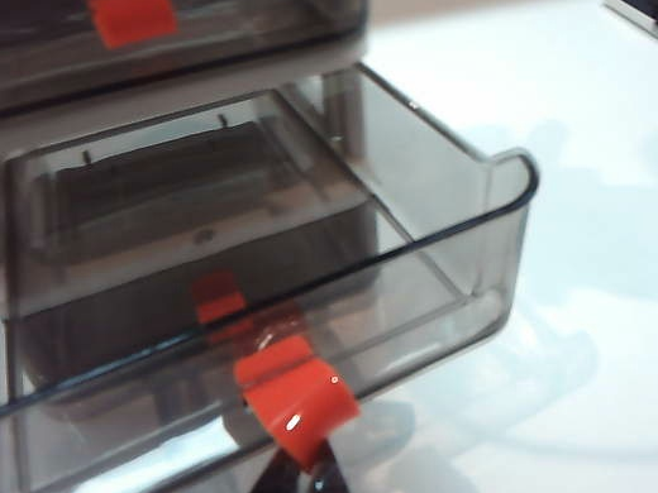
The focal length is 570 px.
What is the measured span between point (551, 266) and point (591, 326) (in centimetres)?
3.4

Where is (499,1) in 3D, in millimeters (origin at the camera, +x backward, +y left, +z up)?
(-483, -146, 211)

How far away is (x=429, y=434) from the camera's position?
17.9cm

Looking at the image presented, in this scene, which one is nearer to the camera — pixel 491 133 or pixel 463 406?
pixel 463 406

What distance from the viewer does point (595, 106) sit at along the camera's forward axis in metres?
0.328

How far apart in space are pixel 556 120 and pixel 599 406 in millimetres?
192

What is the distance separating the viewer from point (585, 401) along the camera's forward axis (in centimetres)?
18.1

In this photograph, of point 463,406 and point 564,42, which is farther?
point 564,42

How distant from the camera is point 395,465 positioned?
0.567 ft

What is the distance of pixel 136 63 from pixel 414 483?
0.463 ft

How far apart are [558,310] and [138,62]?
6.49 inches

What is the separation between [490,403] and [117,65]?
5.90 inches

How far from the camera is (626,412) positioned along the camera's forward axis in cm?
17.6

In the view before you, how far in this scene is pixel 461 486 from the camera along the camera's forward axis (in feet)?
0.543

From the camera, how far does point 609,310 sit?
20.9cm

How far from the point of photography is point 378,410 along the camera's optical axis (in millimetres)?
188

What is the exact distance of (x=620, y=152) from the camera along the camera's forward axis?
289 millimetres

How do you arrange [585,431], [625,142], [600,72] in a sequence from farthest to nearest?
[600,72] > [625,142] > [585,431]

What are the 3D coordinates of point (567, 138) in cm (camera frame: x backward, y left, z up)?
(-30.4, -13.0, 5.9)

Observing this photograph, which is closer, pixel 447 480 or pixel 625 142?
pixel 447 480

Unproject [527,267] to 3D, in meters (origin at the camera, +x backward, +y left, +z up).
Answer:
(-0.232, -0.081, -0.009)

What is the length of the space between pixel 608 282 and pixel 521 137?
0.117m

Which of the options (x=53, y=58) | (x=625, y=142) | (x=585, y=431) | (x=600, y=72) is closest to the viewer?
(x=53, y=58)
